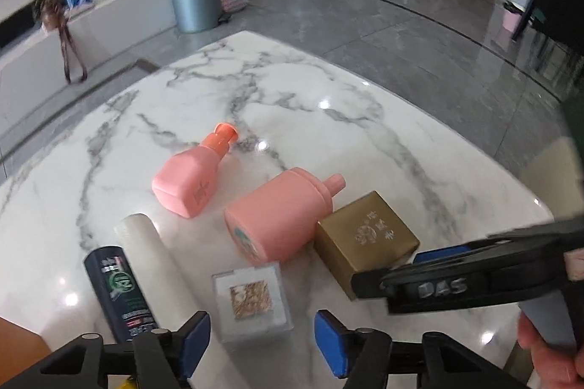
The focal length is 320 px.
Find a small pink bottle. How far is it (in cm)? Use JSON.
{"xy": [188, 180], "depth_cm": 25.2}
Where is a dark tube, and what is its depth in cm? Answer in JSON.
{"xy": [120, 293], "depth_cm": 21.5}
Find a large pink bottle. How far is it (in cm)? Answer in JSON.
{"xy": [282, 218], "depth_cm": 21.6}
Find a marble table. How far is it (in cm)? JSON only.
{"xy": [303, 86], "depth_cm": 37.1}
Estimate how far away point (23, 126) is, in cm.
107.0
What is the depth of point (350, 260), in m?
0.208
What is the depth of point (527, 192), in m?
0.279
